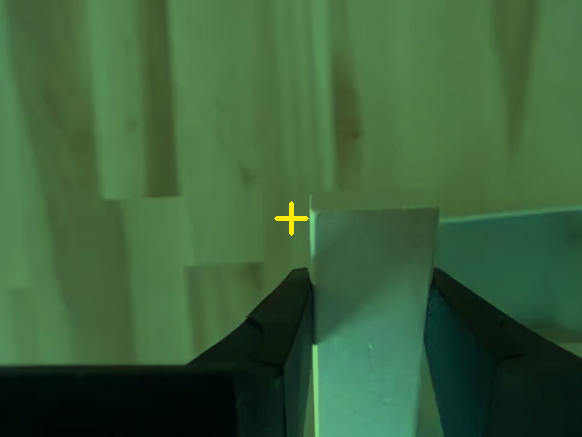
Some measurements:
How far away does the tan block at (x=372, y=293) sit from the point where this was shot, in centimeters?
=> 9.3 centimetres or so.
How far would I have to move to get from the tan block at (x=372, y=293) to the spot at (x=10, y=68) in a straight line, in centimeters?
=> They're about 24.5 centimetres apart.
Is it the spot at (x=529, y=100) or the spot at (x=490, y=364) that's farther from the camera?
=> That's the spot at (x=529, y=100).
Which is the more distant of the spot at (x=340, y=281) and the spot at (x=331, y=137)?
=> The spot at (x=331, y=137), it's more distant.
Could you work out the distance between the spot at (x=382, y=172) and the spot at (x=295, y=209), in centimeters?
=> Roughly 5.6 centimetres in a straight line.
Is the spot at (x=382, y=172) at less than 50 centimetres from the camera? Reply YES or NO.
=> YES
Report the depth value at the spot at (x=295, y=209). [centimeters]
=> Approximately 23.1 centimetres.
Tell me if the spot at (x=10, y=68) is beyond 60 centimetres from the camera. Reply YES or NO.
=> NO
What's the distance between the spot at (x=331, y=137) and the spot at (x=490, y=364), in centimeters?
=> About 18.0 centimetres.
